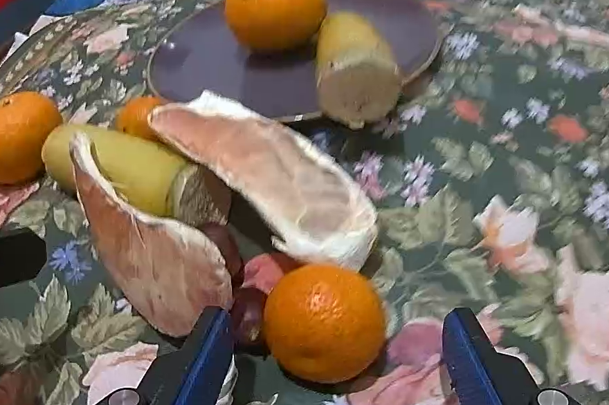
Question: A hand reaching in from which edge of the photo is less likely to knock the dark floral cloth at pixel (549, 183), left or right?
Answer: left

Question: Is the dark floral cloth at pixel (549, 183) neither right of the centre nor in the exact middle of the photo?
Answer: no

